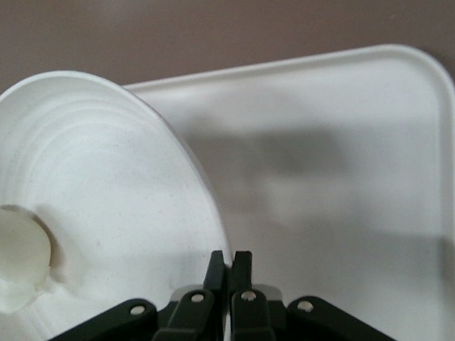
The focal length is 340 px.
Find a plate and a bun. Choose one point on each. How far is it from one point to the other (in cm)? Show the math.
Plate: at (102, 189), depth: about 20.5 cm
Bun: at (3, 261), depth: about 19.7 cm
Offset in the image plane: about 6.8 cm
Depth offset = 20.5 - 19.7 = 0.8 cm
Distance = sqrt(offset in the image plane^2 + depth offset^2) = sqrt(6.8^2 + 0.8^2) = 6.8 cm
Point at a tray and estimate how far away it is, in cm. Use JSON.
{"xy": [341, 162], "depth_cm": 19.6}
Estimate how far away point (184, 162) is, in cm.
17.7
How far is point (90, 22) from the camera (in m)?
0.306
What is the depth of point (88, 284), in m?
0.221
